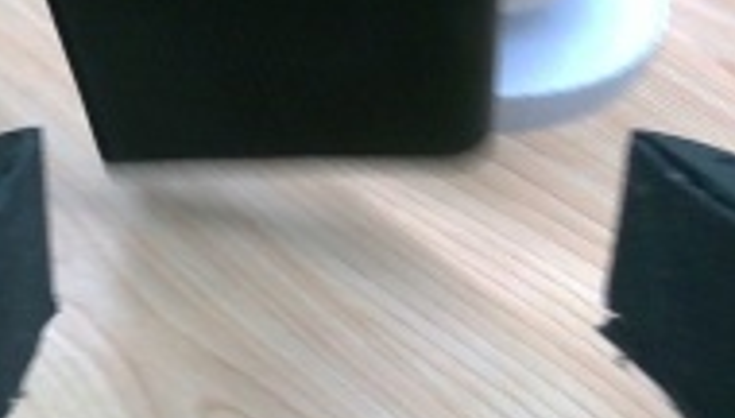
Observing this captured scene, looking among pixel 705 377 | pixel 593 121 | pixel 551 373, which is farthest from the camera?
pixel 593 121

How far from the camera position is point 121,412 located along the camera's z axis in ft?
0.59

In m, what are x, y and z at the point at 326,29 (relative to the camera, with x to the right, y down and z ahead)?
(-0.009, -0.039, 0.178)

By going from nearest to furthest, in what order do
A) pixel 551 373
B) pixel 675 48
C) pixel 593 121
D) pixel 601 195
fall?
pixel 551 373 → pixel 601 195 → pixel 593 121 → pixel 675 48

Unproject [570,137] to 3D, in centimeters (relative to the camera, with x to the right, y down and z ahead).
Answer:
(6.1, -2.3, 26.8)

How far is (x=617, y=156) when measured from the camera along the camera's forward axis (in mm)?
265

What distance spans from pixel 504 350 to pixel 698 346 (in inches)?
4.77

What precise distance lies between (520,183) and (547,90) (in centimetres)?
3.2

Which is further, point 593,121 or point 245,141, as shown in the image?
point 593,121

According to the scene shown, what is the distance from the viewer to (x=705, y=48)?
31.2cm

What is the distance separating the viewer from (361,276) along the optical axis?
0.22 metres

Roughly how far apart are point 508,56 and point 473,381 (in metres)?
0.11

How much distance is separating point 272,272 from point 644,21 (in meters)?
0.16

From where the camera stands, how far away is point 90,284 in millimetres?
200

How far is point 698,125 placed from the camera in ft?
0.93

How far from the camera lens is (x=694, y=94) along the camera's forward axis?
0.958ft

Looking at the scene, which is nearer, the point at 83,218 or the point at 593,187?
the point at 83,218

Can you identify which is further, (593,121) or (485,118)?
(593,121)

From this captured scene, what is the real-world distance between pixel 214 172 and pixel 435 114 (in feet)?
0.23

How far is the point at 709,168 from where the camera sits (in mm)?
92

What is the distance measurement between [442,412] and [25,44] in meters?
0.17

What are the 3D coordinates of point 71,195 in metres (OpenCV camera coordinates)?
(-0.079, -0.003, 0.216)

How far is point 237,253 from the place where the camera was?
215 millimetres
